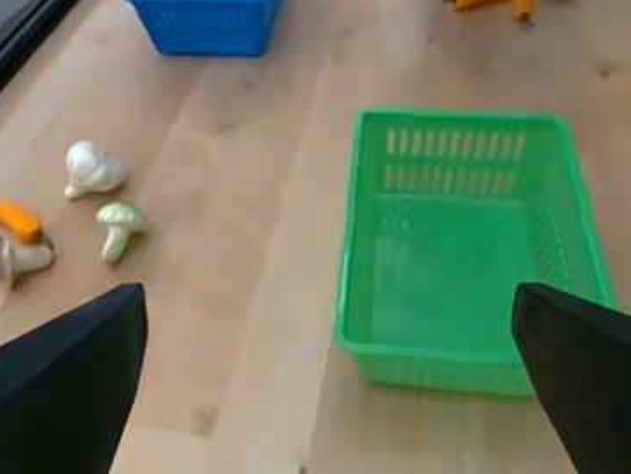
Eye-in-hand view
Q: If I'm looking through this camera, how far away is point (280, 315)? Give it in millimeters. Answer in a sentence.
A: The z-distance from the camera to point (280, 315) is 304 millimeters.
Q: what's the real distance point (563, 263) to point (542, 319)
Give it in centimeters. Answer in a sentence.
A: The direct distance between point (563, 263) and point (542, 319) works out to 19.8 centimeters.
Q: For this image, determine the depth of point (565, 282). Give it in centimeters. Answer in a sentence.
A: Point (565, 282) is at a depth of 27.7 centimeters.
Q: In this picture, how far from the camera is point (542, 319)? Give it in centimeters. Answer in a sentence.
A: The z-distance from the camera to point (542, 319) is 10.1 centimeters.
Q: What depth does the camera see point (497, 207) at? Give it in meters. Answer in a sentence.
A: From the lens, point (497, 207) is about 0.344 meters away.
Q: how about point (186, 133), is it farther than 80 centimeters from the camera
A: No
